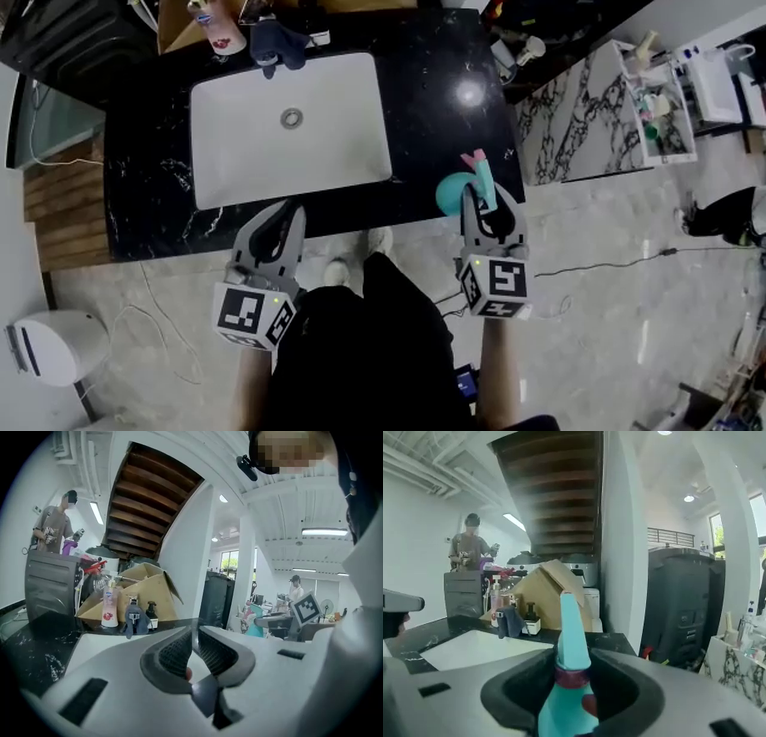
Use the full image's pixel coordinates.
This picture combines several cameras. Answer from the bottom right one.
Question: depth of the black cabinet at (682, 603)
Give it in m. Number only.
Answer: 0.691

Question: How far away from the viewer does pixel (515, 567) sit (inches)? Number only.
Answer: 56.8

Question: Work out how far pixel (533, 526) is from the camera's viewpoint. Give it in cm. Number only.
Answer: 205.7

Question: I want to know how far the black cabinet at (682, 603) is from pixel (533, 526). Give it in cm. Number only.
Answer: 229.2

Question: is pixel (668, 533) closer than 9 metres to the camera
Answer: Yes

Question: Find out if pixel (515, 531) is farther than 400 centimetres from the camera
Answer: No

